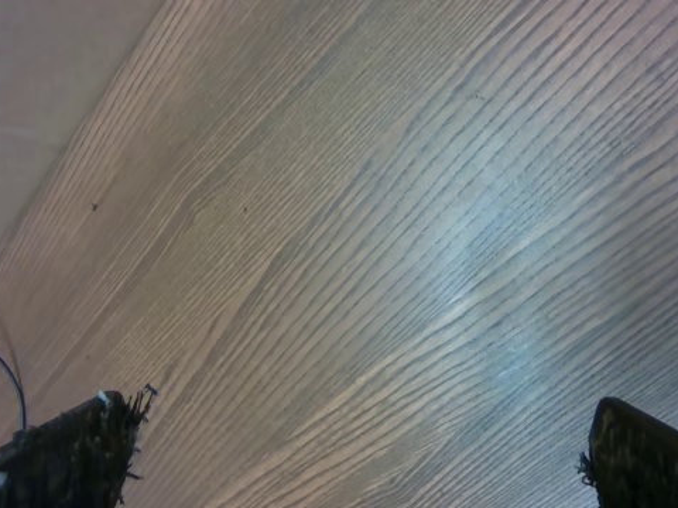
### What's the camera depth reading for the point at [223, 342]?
Roughly 40.8 centimeters from the viewpoint.

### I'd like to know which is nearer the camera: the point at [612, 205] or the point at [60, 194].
The point at [612, 205], it seems.

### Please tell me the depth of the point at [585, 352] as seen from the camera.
It's 28.2 centimeters away.

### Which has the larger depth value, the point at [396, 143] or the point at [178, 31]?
The point at [178, 31] is the more distant one.

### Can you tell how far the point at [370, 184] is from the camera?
Depth: 34.3 centimeters.

